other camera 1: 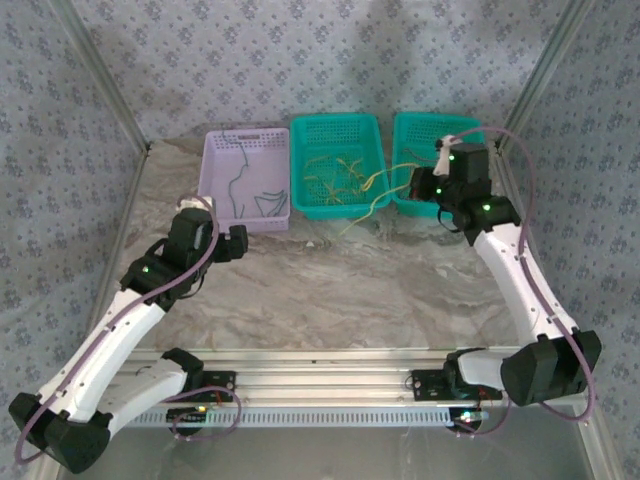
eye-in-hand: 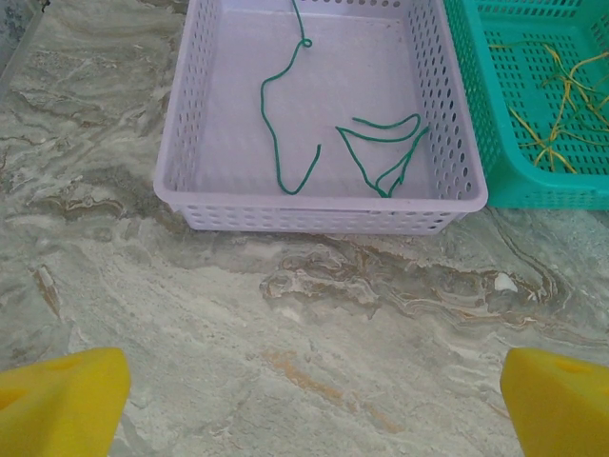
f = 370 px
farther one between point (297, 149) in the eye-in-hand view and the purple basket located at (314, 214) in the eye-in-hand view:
point (297, 149) in the eye-in-hand view
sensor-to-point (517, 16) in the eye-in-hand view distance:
48.6cm
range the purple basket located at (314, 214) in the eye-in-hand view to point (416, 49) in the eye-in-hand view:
27.0cm
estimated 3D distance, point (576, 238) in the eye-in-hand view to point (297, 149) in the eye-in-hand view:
29.6cm
